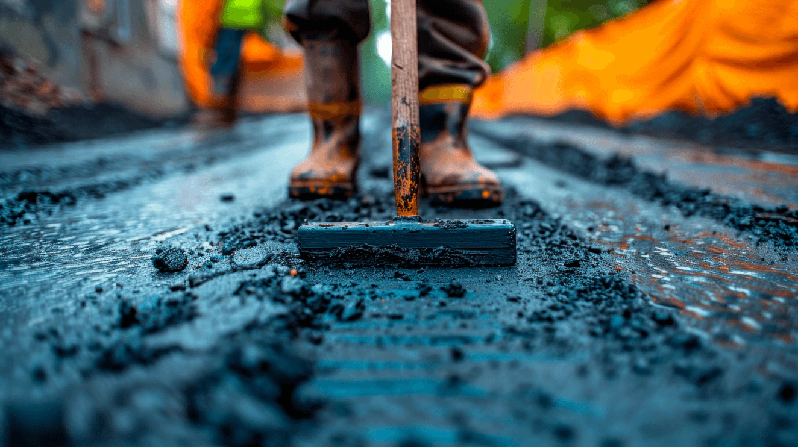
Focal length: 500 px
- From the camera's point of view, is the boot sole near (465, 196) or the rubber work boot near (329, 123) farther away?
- the rubber work boot
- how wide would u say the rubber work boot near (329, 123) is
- 4 inches
